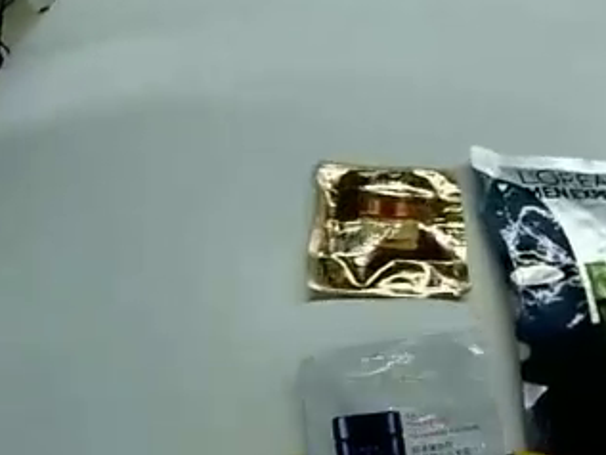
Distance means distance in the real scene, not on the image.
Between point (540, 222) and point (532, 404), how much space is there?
0.081 m

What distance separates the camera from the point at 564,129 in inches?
7.66

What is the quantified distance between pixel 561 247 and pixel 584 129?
0.100 meters

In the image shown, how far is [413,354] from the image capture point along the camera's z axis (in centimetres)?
13.7

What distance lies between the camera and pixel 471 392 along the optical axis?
0.417ft

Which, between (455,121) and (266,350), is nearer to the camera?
(266,350)

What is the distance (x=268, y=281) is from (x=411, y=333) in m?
0.058

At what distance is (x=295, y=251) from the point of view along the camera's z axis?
163 millimetres

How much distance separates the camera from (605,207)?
0.518ft

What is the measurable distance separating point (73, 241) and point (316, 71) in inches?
6.21

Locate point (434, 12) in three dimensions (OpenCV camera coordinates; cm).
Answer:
(8.8, -16.5, 26.3)

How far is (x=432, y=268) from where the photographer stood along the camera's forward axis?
0.153 m

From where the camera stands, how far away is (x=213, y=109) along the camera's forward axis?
0.212 meters

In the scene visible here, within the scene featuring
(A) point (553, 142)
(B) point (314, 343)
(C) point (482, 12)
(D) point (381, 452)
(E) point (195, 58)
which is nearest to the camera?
(D) point (381, 452)

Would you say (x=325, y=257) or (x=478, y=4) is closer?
(x=325, y=257)

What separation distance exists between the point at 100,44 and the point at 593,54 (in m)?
0.392

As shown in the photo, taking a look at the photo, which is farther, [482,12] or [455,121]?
[482,12]

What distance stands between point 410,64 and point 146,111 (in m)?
0.157

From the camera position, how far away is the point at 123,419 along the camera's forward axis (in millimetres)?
133

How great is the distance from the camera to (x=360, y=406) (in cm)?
12.9

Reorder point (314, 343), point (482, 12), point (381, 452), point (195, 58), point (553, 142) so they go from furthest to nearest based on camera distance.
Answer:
point (482, 12) → point (195, 58) → point (553, 142) → point (314, 343) → point (381, 452)

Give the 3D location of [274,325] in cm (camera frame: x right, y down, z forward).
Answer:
(-1.1, 3.6, 14.7)

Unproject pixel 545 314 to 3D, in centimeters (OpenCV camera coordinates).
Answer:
(9.4, 3.3, 13.5)
